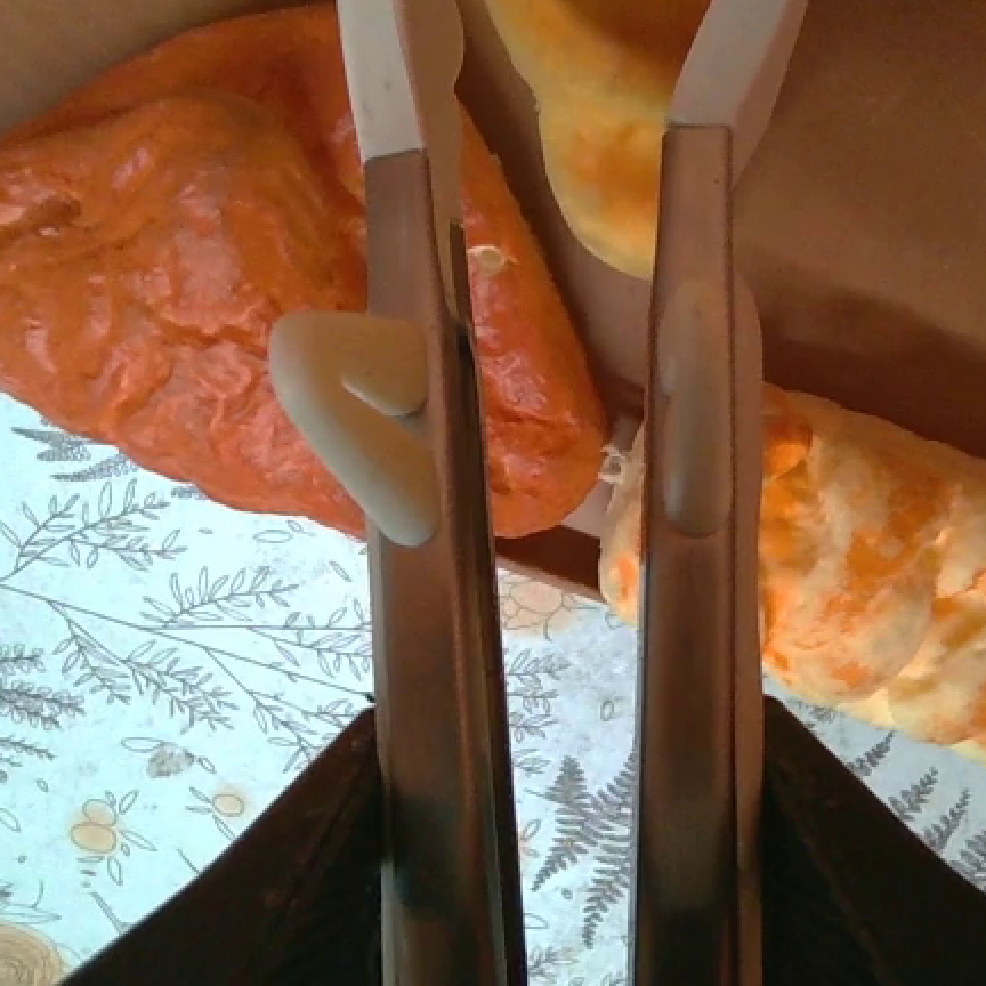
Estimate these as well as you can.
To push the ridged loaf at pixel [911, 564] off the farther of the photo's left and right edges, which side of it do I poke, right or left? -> Right.
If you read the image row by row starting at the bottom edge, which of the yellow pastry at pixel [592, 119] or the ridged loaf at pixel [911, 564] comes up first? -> The ridged loaf.
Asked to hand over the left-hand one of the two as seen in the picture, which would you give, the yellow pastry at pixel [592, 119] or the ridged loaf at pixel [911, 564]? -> The yellow pastry.
